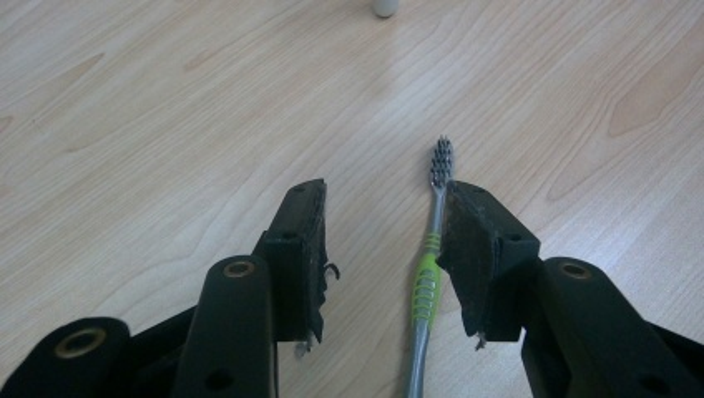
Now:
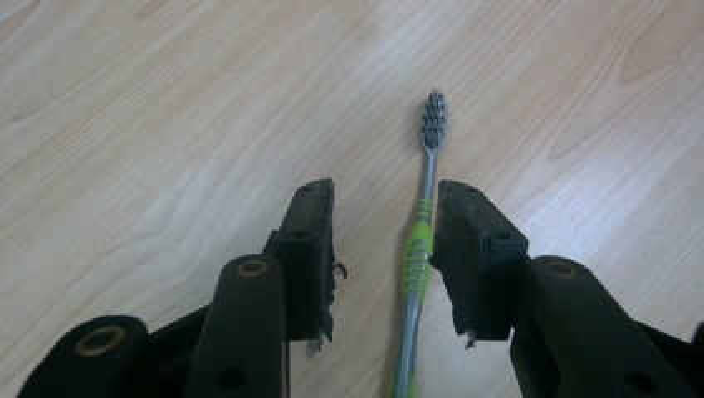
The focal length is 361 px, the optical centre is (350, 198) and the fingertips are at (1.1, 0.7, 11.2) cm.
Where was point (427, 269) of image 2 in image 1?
[435, 297]
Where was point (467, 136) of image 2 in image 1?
[471, 179]
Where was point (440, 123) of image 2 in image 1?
[447, 166]
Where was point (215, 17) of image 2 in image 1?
[252, 70]
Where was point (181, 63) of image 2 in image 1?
[220, 108]
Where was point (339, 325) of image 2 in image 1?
[350, 351]
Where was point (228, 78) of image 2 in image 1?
[259, 122]
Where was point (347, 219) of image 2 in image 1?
[362, 250]
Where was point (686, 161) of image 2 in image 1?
[673, 207]
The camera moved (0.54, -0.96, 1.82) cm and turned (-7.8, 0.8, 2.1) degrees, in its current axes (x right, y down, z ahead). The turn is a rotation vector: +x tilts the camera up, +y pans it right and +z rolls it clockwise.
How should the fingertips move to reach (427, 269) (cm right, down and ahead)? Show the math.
Same point in image 1: (435, 297)
Lens distortion: small
Corrected for the turn = (435, 297) rotated by (7.8, -0.8, -2.1) degrees = (430, 243)
Parallax in y = 243 - 269 = -26 px
Pixels from centre = 243 - 198 = 45 px
Depth = (focal length * move down - pixels from centre * move ahead) / parallax = (361 * (-0.96) - 45 * 1.82) / (-26) = (-346.56 - 81.9) / (-26) = -428.46 / (-26) = 16.5 cm
Right of the camera = (x - centre x) * depth / focal length = (427 - 350) * 16.5 / 361 = 3.5 cm
Down from the camera = (y - centre y) * depth / focal length = (269 - 198) * 16.5 / 361 = 3.2 cm
Offset = (right, down, depth) - fingertips = (3.5, 3.2, 16.5) - (1.1, 0.7, 11.2) = (2.4, 2.5, 5.3) cm
Between the fingers? no
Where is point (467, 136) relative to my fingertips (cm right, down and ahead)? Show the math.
Same point in image 1: (471, 179)
Lens distortion: small
Corrected for the turn = (471, 179) rotated by (7.8, -0.8, -2.1) degrees = (466, 125)
Parallax in y = 125 - 136 = -11 px
Pixels from centre = 125 - 198 = -73 px
Depth = (focal length * move down - pixels from centre * move ahead) / parallax = (361 * (-0.96) - (-73) * 1.82) / (-11) = (-346.56 - (-132.86)) / (-11) = -213.7 / (-11) = 19.4 cm
Right of the camera = (x - centre x) * depth / focal length = (467 - 350) * 19.4 / 361 = 6.3 cm
Down from the camera = (y - centre y) * depth / focal length = (136 - 198) * 19.4 / 361 = -3.3 cm
Offset = (right, down, depth) - fingertips = (6.3, -3.3, 19.4) - (1.1, 0.7, 11.2) = (5.2, -4.0, 8.2) cm
Between the fingers? no
